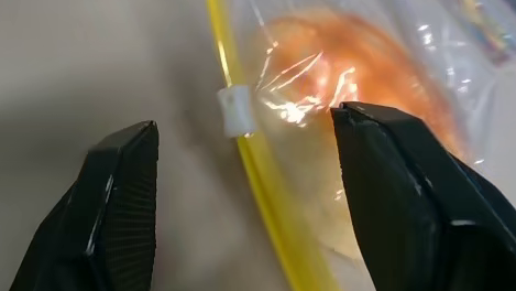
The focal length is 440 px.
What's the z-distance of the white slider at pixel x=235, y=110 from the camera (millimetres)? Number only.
120
